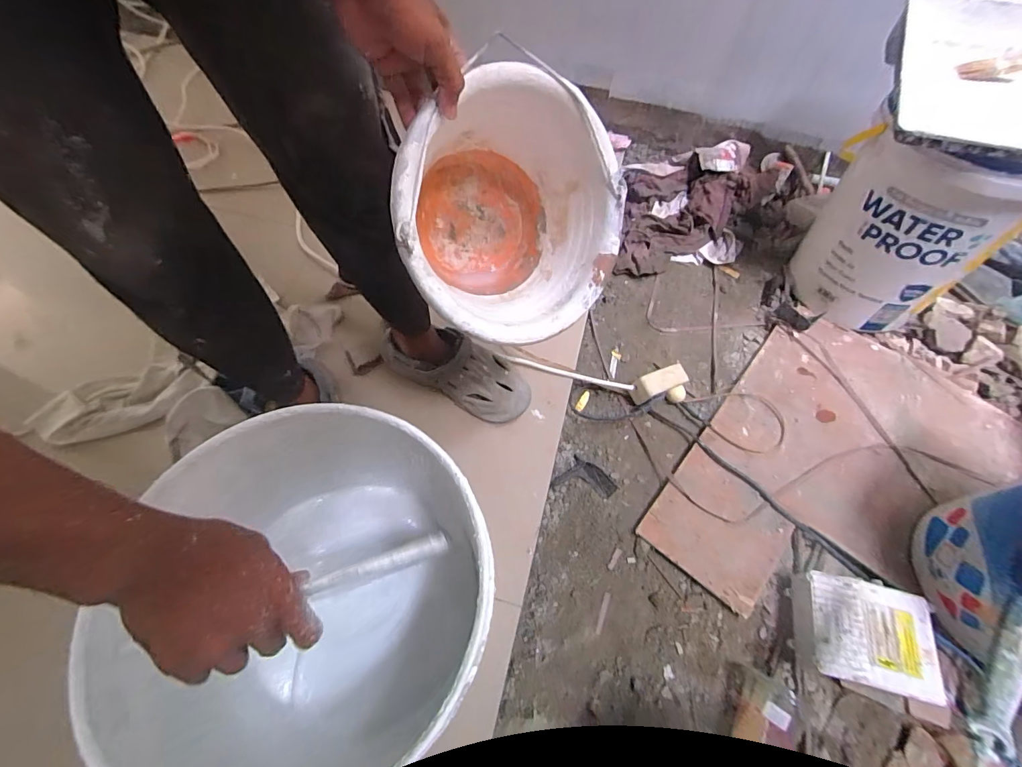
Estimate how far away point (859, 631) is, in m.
0.592
